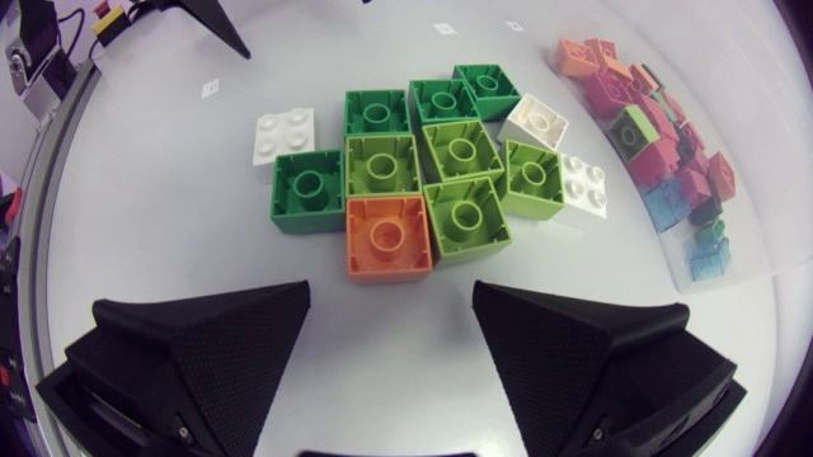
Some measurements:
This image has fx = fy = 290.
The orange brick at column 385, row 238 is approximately 3 centimetres in width.
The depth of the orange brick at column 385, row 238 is 12 centimetres.
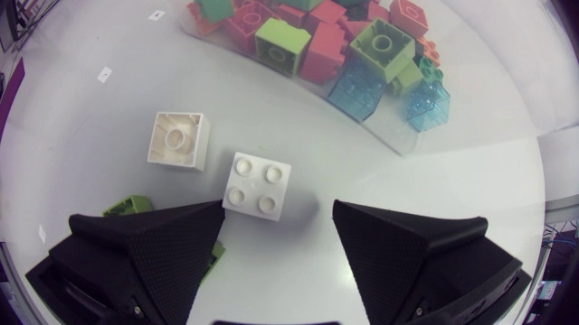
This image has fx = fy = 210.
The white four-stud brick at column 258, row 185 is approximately 3 centimetres in width.
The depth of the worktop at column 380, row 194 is 13 centimetres.
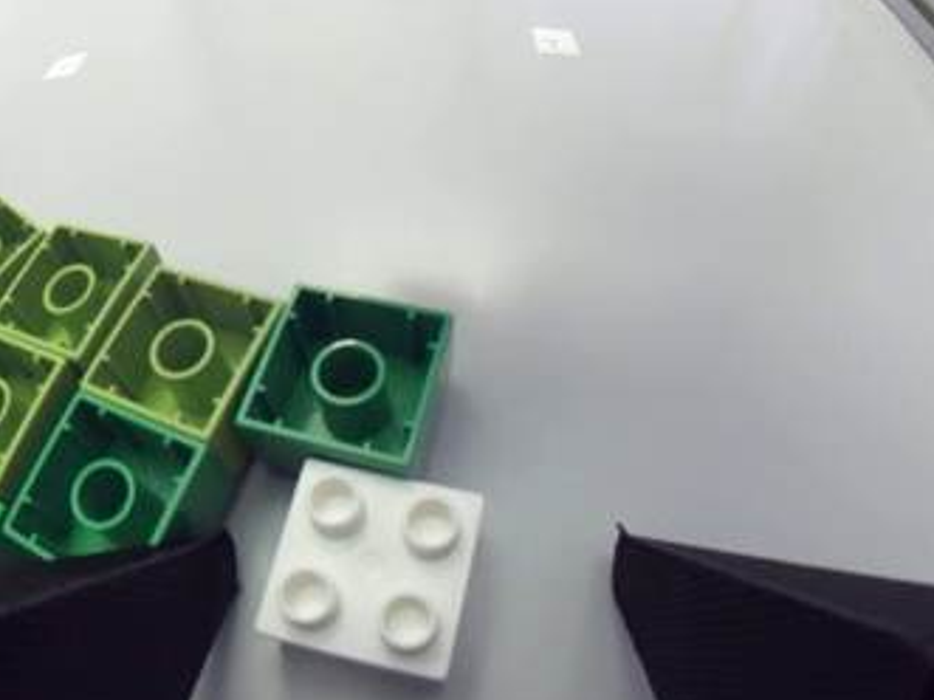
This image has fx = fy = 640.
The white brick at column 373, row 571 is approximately 3 centimetres in width.
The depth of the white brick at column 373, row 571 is 10 centimetres.
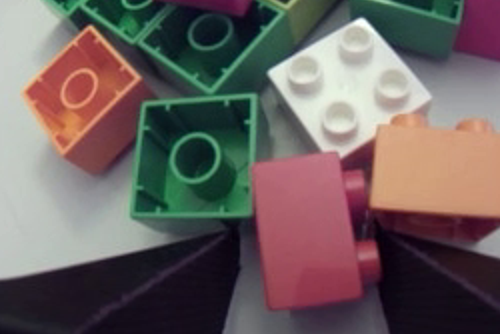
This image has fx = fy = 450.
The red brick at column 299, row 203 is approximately 2 centimetres in width.
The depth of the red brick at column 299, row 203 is 10 centimetres.
